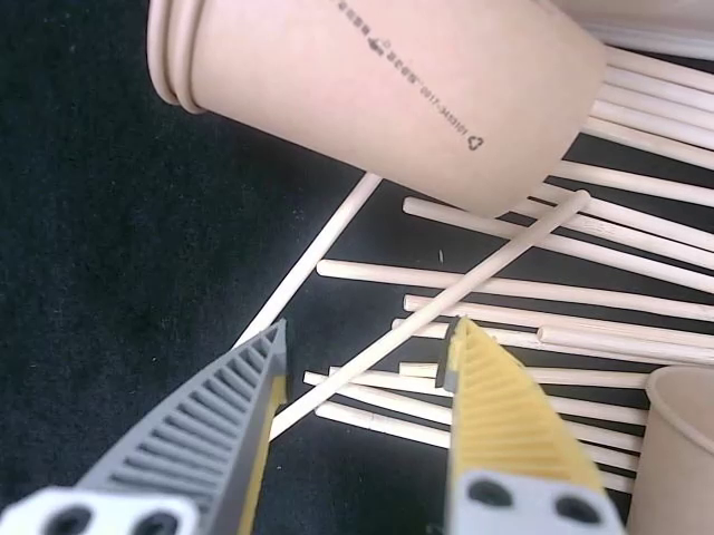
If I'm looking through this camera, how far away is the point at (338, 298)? 0.176 meters.
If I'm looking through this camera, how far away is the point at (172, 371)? 0.178 meters.
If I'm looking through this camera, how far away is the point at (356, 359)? 0.174 meters.
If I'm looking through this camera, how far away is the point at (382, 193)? 0.172 meters.
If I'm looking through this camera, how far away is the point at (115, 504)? 0.071 meters.
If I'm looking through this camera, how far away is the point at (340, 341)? 0.178 meters.
